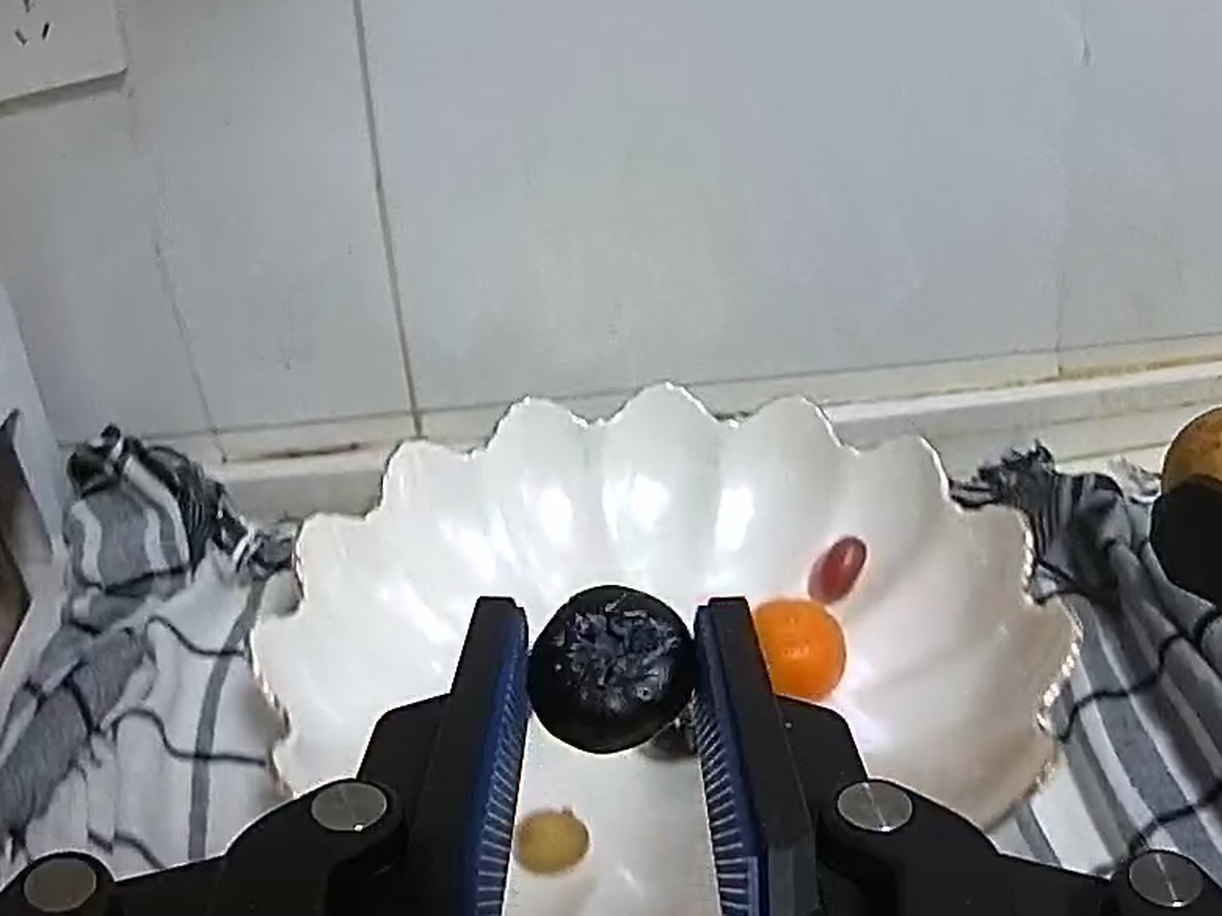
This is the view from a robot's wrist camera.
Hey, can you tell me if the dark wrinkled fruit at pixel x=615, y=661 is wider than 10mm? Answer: Yes
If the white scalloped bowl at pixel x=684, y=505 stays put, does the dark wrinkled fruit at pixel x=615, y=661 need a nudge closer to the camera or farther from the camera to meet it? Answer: farther
